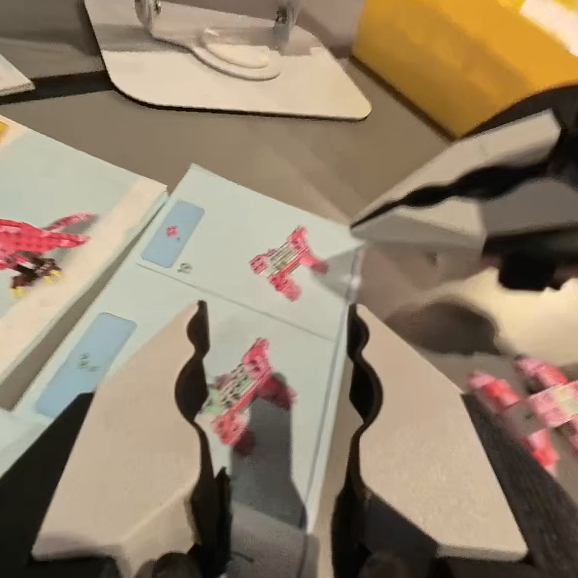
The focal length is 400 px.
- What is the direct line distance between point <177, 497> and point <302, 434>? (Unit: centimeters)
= 12.0
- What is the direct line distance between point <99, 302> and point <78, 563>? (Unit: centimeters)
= 15.4
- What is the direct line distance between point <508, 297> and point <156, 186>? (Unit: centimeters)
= 24.7
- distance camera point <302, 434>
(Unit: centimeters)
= 17.8
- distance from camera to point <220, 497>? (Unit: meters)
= 0.147
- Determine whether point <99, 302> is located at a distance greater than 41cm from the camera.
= no
